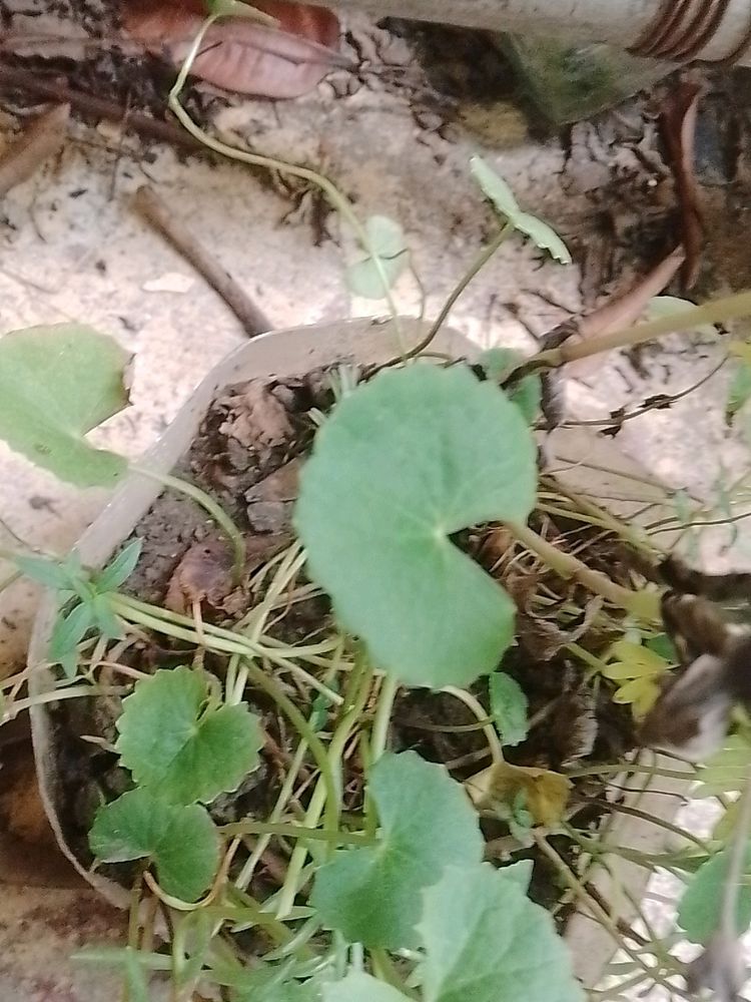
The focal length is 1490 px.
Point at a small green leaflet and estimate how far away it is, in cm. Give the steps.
Position in the image: (412, 517)
Edges: (415, 682), (418, 364)
Span in the image = sqrt((418 - 415)**2 + (682 - 364)**2) = 318 px
Real span ~ 5.5 cm
Distance = focal length * real span / span in the image = 1490 * 5.5 / 318 = 25.8 cm
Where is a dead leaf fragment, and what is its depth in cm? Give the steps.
Position in the image: (684, 172)
Edges: (680, 84), (692, 287)
Span in the image = sqrt((692 - 680)**2 + (287 - 84)**2) = 203 px
Real span ~ 6.1 cm
Distance = focal length * real span / span in the image = 1490 * 6.1 / 203 = 44.8 cm
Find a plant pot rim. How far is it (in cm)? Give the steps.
Position in the image: (148, 488)
Edges: (168, 428), (614, 949)
Span in the image = sqrt((614 - 168)**2 + (949 - 428)**2) = 686 px
Real span ~ 16.3 cm
Distance = focal length * real span / span in the image = 1490 * 16.3 / 686 = 35.4 cm
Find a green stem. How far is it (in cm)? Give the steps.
Position in the image: (275, 164)
Edges: (179, 74), (399, 327)
Span in the image = sqrt((399 - 179)**2 + (327 - 74)**2) = 335 px
Real span ~ 8.4 cm
Distance = focal length * real span / span in the image = 1490 * 8.4 / 335 = 37.4 cm
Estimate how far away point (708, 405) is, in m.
0.43
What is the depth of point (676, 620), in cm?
27.2
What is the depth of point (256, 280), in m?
0.41
